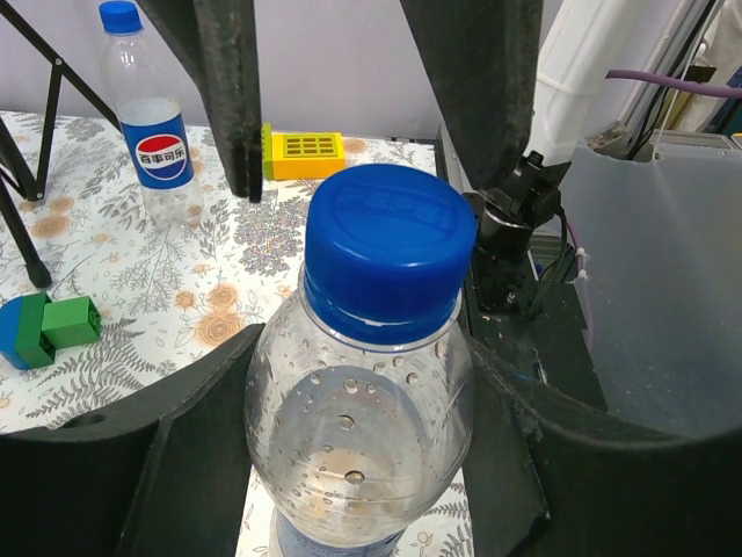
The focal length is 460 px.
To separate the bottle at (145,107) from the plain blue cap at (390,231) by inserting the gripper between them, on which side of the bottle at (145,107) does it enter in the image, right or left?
right
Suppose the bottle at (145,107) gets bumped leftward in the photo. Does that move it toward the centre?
no
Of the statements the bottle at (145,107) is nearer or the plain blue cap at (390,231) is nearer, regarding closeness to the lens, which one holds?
the plain blue cap is nearer
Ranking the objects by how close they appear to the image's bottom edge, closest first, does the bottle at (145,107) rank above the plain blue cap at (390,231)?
no
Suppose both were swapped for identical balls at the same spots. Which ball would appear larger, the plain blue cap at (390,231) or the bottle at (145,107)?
the plain blue cap
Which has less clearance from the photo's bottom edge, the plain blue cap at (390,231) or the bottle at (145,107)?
the plain blue cap
